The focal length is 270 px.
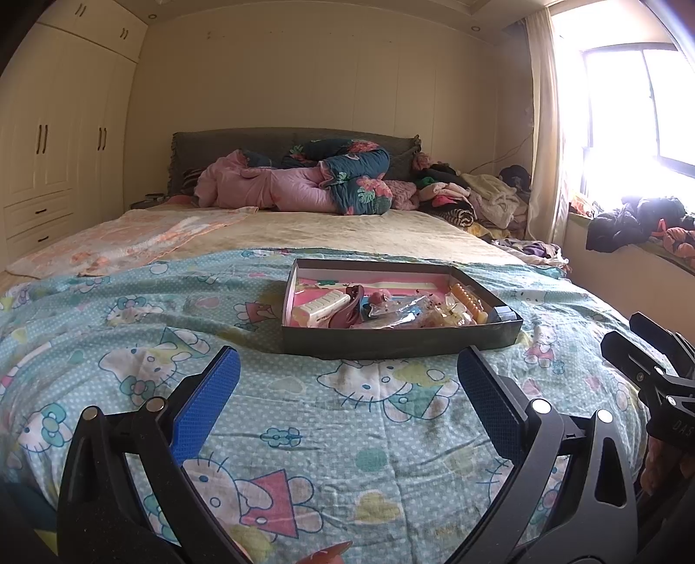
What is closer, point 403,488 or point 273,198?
point 403,488

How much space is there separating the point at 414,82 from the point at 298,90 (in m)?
1.091

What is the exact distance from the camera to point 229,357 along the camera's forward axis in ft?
0.325

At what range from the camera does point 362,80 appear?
1961 millimetres

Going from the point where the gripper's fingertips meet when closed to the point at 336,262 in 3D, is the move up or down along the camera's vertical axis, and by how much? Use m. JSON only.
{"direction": "up", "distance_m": 0.059}

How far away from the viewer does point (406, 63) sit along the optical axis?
6.320 ft

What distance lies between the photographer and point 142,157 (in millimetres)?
1868

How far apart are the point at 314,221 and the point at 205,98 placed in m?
1.970

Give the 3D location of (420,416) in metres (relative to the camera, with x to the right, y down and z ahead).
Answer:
(0.062, 0.119, 0.198)

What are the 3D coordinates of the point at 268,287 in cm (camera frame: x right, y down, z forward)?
(-12.4, 1.8, 41.0)

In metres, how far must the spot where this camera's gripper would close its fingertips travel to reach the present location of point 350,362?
0.137

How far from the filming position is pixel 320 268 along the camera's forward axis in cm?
46.4

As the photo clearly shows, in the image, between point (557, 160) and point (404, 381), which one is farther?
point (557, 160)

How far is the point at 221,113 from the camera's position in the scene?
188.5cm

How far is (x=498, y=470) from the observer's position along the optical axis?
0.139 metres

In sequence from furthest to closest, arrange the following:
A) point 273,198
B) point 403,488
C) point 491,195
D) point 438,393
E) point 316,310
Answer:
point 491,195 → point 273,198 → point 316,310 → point 438,393 → point 403,488

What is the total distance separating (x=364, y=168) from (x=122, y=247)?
4.035 feet

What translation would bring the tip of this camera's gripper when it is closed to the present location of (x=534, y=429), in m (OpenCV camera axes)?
(0.054, 0.009, -0.078)

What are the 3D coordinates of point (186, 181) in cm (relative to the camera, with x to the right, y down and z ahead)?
(-124.4, -73.4, 171.2)

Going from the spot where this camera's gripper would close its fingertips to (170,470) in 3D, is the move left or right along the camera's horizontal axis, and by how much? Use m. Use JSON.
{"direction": "left", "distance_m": 0.040}

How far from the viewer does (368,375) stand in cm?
23.8

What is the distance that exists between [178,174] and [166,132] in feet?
1.926

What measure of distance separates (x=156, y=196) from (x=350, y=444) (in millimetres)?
2705

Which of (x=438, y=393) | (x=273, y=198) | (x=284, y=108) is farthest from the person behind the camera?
(x=284, y=108)

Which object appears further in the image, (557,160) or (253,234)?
(557,160)

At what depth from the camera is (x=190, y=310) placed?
324 millimetres

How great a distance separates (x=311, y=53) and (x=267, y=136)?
96.8 cm
